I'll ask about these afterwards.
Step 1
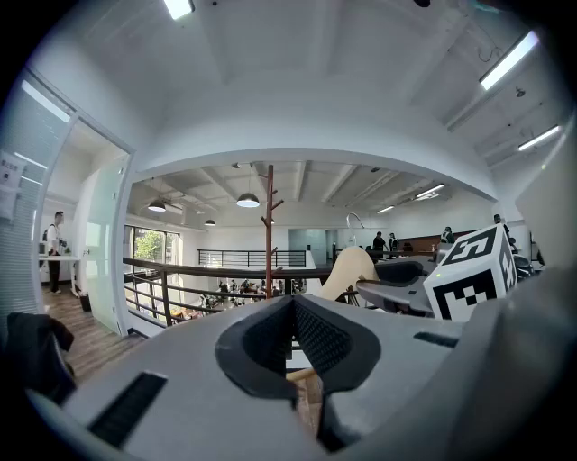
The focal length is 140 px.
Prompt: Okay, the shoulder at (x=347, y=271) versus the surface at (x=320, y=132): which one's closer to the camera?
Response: the shoulder at (x=347, y=271)

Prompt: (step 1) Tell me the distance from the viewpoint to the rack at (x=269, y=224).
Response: 0.86 metres

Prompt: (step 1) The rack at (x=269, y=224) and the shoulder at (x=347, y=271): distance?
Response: 0.72 metres

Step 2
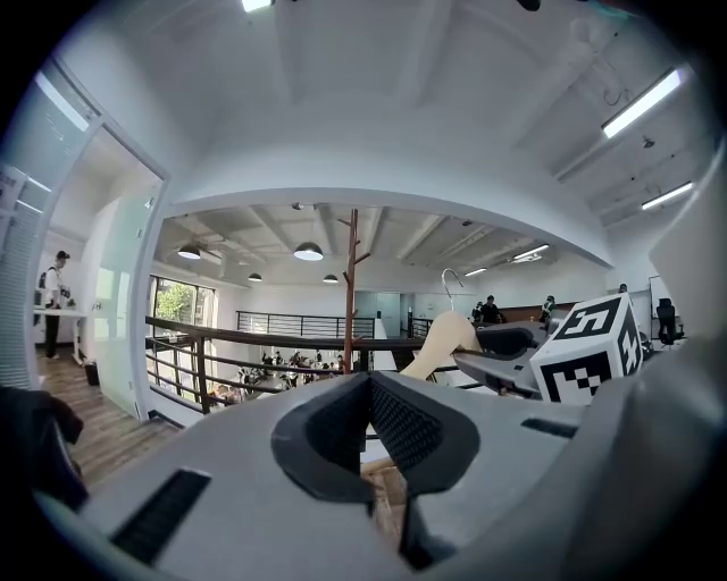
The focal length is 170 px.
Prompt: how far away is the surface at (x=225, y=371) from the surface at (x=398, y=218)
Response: 8.22 metres

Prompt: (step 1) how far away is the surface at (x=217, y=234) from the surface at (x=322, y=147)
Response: 7.27 metres

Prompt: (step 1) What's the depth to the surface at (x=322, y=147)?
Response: 1.33 metres

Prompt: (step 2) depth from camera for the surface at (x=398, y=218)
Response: 4.73 metres

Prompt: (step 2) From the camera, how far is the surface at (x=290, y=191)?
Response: 1.35 metres

